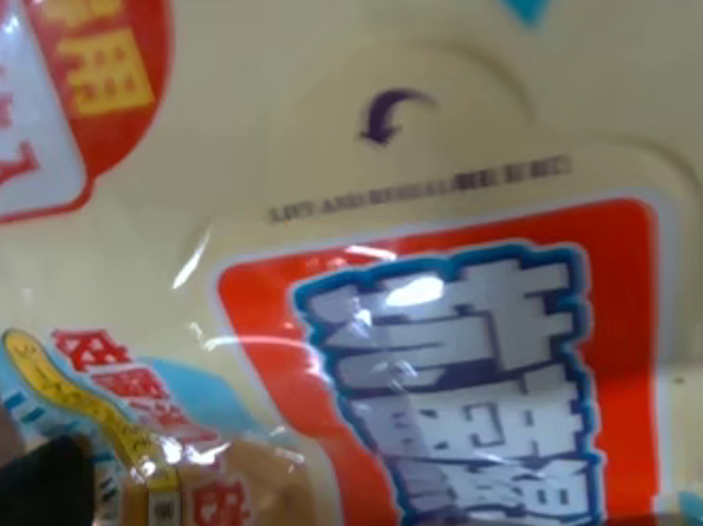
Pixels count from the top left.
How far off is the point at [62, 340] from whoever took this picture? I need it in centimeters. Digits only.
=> 8.2
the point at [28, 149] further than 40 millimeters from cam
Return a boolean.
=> True
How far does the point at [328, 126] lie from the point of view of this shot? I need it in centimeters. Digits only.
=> 6.7
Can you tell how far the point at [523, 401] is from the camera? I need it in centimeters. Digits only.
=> 7.8
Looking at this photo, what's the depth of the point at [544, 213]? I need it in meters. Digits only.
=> 0.068
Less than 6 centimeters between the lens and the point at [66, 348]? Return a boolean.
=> False
